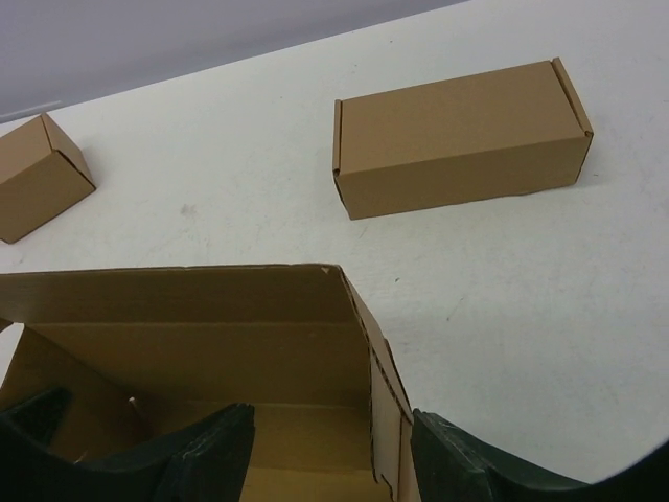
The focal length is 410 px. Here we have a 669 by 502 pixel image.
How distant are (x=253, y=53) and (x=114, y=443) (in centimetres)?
51.9

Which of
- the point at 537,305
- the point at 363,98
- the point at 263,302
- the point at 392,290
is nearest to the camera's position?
the point at 263,302

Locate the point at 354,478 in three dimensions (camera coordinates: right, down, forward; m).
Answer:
(0.013, 0.131, 0.234)

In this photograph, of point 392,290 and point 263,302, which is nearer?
point 263,302

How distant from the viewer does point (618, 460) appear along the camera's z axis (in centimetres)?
20.6

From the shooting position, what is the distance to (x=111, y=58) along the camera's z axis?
0.585 meters

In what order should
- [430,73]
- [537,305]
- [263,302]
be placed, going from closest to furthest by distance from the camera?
[263,302]
[537,305]
[430,73]

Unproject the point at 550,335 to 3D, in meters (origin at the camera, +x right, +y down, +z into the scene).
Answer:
(0.133, 0.052, 0.250)

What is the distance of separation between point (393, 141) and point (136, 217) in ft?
0.909

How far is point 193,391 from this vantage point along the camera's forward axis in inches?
9.87

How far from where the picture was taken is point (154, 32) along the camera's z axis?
0.555 metres

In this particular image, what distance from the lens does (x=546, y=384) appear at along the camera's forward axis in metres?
0.235

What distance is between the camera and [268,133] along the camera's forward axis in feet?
1.449

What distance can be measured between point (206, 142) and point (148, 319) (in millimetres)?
331

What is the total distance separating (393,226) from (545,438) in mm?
175

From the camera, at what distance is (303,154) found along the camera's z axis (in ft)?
1.336

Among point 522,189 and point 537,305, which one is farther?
point 522,189

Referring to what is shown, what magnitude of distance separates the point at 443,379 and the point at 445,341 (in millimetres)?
24

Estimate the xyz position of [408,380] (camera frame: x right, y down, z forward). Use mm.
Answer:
(47, 82, 257)

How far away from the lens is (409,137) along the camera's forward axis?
0.308 meters

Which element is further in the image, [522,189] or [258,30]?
[258,30]

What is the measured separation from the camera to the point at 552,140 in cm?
27.2

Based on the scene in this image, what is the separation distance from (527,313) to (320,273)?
0.185m
